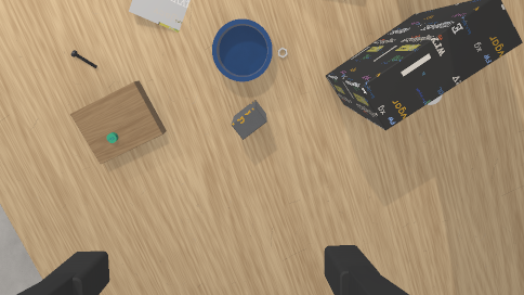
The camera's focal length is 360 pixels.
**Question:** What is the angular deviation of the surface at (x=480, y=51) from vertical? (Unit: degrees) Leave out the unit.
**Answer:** 90

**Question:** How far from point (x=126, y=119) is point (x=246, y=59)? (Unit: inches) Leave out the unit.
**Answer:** 5.9

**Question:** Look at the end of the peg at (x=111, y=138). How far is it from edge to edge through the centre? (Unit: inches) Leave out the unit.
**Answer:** 0.4

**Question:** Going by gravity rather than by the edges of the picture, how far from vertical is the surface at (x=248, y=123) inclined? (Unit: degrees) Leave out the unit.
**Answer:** 90

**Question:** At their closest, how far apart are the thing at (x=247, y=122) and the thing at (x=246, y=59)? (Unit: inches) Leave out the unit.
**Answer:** 0.9

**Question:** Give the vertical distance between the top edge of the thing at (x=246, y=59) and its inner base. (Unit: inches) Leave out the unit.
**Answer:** 1.0

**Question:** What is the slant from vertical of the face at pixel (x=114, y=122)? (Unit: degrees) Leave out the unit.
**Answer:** 90

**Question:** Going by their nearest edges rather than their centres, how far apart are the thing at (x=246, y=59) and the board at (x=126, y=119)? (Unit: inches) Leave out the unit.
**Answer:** 3.5

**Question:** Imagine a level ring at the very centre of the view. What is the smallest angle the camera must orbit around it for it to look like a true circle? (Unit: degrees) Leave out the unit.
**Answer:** 15

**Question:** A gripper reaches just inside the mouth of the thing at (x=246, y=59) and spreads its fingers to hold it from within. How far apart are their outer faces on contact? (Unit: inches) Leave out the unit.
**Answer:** 2.1

